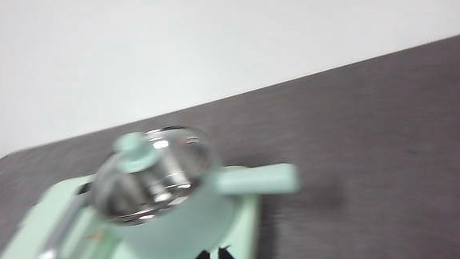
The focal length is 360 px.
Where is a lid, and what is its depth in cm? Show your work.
Position in the image: (156, 167)
Edges: (91, 200), (209, 139)
Size in pixels = √((209 − 91)² + (200 − 139)²) = 133 px
True size ≈ 15.1 cm
Distance from the camera = focal length × true size / size in pixels = 360 × 15.1 / 133 = 40.9 cm
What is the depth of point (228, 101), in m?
0.776
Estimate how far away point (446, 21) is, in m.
0.628
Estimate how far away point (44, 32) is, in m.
0.778
